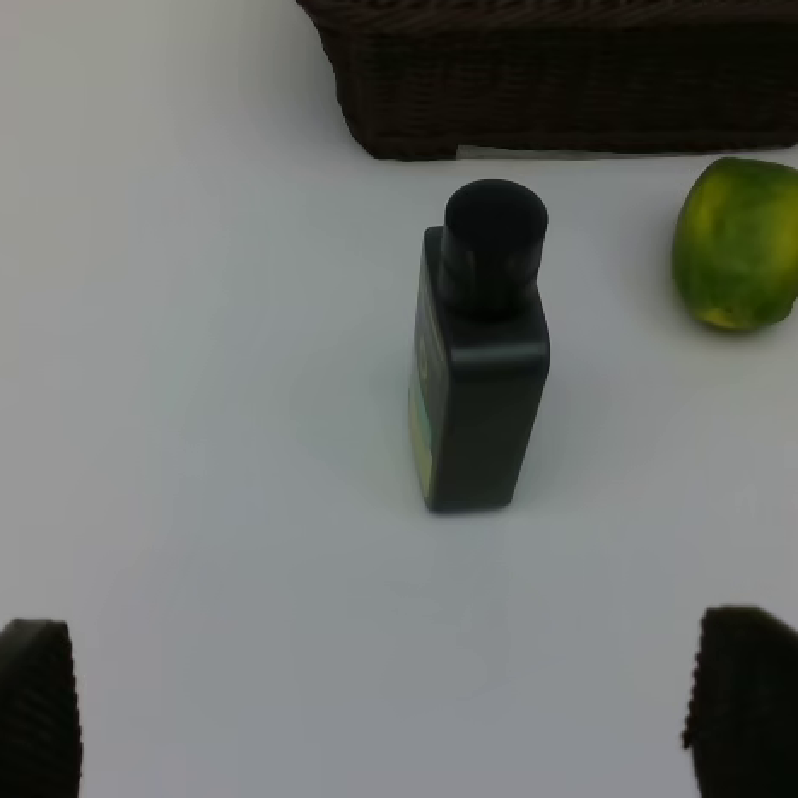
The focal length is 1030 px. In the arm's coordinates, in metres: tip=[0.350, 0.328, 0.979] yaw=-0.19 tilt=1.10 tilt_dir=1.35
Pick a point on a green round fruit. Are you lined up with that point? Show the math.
Green round fruit: at (749, 245)
Where the gripper would land, going straight down: below the picture
Gap right in the picture ≈ 0.172 m
Gap up in the picture ≈ 0.268 m
Picture right, in the arm's axes = (cos(yaw), sin(yaw)) = (cos(-0.19), sin(-0.19)) = (0.982, -0.189)
Picture up, in the arm's axes = (-sin(yaw), cos(yaw)) = (0.189, 0.982)
Move = gap right · picture right + gap up · picture up = 0.172 · (0.982, -0.189) + 0.268 · (0.189, 0.982) = (0.220, 0.231) m
New position = tip + move = (0.350, 0.328) + (0.220, 0.231) = (0.570, 0.559) m
Length of the move = √(0.220² + 0.231²) = 0.319 m
Lined up (within 0.02 m)? 0.319 ≥ 0.02, so no
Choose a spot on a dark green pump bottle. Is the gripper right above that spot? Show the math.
Dark green pump bottle: at (479, 359)
Where the gripper would land, going straight down: below the picture
Gap right in the picture ≈ 0.045 m
Gap up in the picture ≈ 0.167 m
Picture right, in the arm's axes = (cos(yaw), sin(yaw)) = (cos(-0.19), sin(-0.19)) = (0.982, -0.189)
Picture up, in the arm's axes = (-sin(yaw), cos(yaw)) = (0.189, 0.982)
Move = gap right · picture right + gap up · picture up = 0.045 · (0.982, -0.189) + 0.167 · (0.189, 0.982) = (0.076, 0.155) m
New position = tip + move = (0.350, 0.328) + (0.076, 0.155) = (0.426, 0.483) m
Length of the move = √(0.076² + 0.155²) = 0.173 m
Lined up (within 0.02 m)? 0.173 ≥ 0.02, so no
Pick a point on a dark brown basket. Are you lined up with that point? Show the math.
Dark brown basket: at (586, 65)
Where the gripper would land, going straight down: below the picture
Gap right in the picture ≈ 0.114 m
Gap up in the picture ≈ 0.362 m
Picture right, in the arm's axes = (cos(yaw), sin(yaw)) = (cos(-0.19), sin(-0.19)) = (0.982, -0.189)
Picture up, in the arm's axes = (-sin(yaw), cos(yaw)) = (0.189, 0.982)
Move = gap right · picture right + gap up · picture up = 0.114 · (0.982, -0.189) + 0.362 · (0.189, 0.982) = (0.180, 0.334) m
New position = tip + move = (0.350, 0.328) + (0.180, 0.334) = (0.530, 0.662) m
Length of the move = √(0.180² + 0.334²) = 0.379 m
Lined up (within 0.02 m)? 0.379 ≥ 0.02, so no
